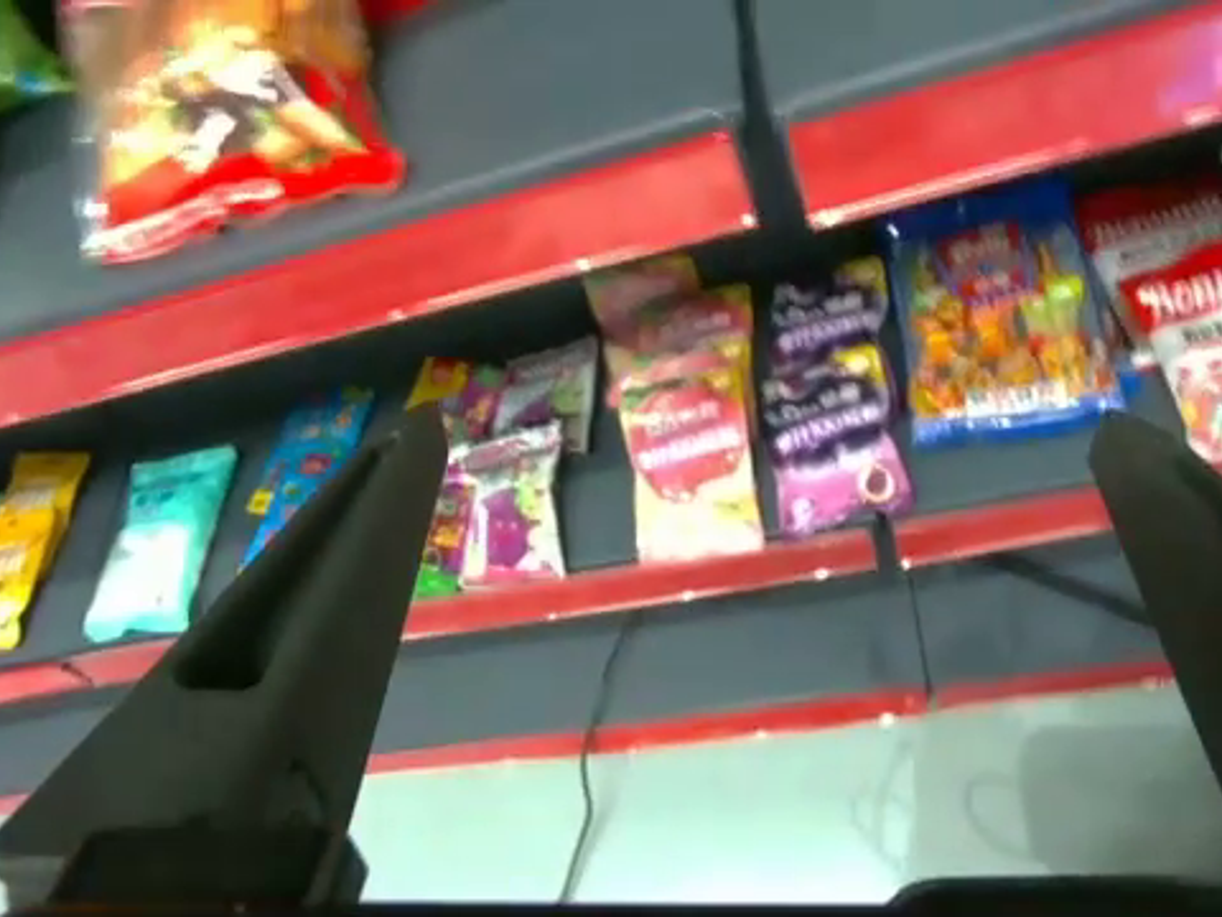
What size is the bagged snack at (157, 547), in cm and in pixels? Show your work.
Physical size ~ 18.7 cm
Opposite edges: (133, 629), (186, 454)
Size in the image = sqrt((186 - 133)**2 + (629 - 454)**2) = 183 px
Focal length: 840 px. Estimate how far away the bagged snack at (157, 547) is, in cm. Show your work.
Distance from the camera = focal length * physical size / size in the image = 840 * 18.7 / 183 = 85.8 cm
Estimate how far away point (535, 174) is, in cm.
35.4
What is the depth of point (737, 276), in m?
0.82
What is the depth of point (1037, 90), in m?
0.30
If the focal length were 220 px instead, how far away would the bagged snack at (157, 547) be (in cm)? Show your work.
Distance from the camera = focal length * physical size / size in the image = 220 * 18.7 / 183 = 22.5 cm
